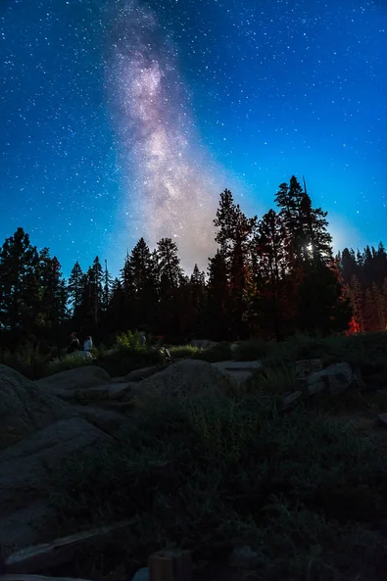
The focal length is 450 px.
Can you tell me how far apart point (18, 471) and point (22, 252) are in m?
37.3

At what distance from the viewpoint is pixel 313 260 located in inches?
1058

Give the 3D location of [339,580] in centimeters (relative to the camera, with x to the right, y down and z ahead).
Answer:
(74, 148, 228)

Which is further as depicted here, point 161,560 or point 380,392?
point 380,392

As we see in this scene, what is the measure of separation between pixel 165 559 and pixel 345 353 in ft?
23.4

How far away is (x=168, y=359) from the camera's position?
13.4 metres

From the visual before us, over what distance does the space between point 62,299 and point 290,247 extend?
4613 cm

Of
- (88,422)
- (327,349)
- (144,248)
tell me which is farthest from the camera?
(144,248)

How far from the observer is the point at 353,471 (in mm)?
3572

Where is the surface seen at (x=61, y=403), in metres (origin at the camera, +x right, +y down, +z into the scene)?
(-1.71, 1.46, 5.77)

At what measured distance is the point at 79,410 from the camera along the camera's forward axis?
6066 millimetres

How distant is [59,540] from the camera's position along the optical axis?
3.08 m

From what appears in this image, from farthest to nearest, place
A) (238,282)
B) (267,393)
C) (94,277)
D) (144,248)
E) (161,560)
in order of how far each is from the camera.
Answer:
1. (94,277)
2. (144,248)
3. (238,282)
4. (267,393)
5. (161,560)

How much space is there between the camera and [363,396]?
286 inches

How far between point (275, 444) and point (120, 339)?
11.6 meters

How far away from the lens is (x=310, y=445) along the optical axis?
405cm

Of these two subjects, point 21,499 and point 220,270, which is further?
point 220,270

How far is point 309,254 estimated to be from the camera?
38.8 meters

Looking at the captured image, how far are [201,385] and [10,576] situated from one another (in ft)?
15.5

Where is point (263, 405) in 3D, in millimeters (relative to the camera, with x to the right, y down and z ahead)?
(740, 1219, 4749)

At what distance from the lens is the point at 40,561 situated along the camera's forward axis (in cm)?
288

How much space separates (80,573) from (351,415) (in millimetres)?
4562

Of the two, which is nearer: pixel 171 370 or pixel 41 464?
pixel 41 464
